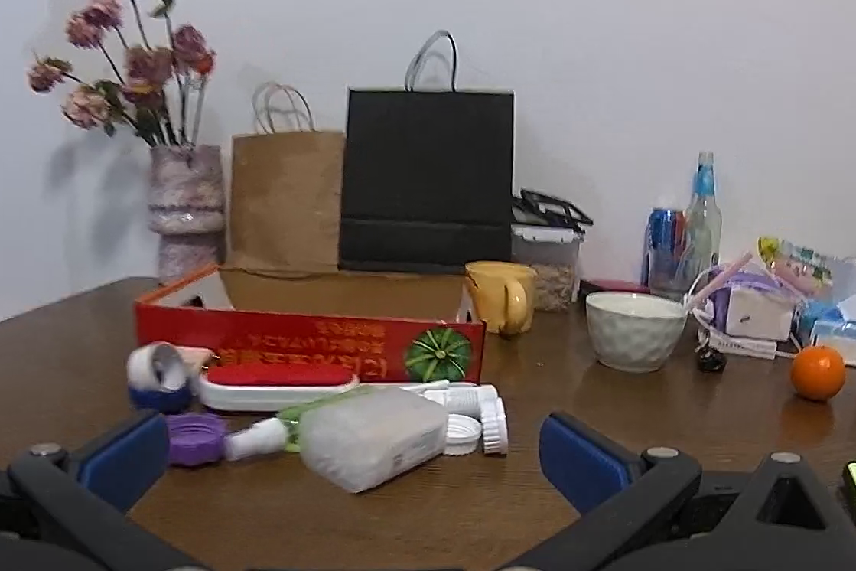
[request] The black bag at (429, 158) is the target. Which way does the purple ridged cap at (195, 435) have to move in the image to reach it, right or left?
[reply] right
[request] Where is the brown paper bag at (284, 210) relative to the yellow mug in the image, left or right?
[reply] left
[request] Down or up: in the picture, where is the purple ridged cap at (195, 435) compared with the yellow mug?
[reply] down
